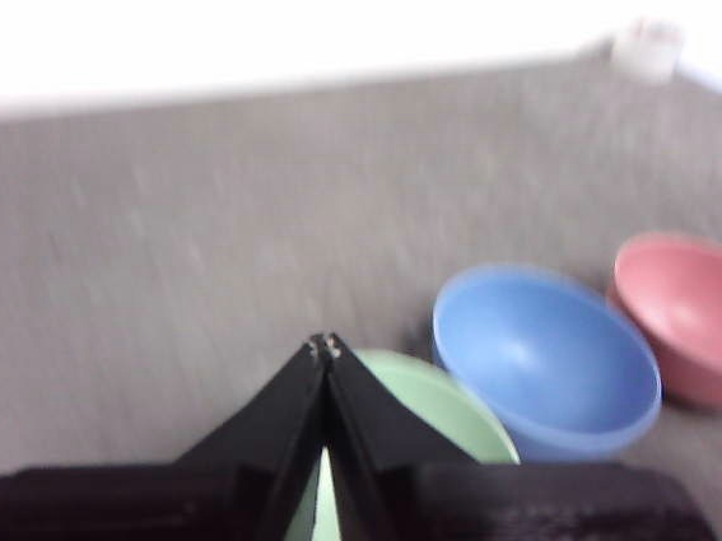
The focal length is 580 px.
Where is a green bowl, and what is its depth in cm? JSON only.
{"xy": [423, 387], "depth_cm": 37.3}
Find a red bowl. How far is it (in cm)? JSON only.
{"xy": [666, 287], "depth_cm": 53.1}
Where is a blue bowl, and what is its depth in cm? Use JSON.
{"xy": [559, 365], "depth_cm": 45.5}
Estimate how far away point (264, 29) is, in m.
0.830
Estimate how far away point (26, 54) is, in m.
0.723
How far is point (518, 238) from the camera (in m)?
0.629
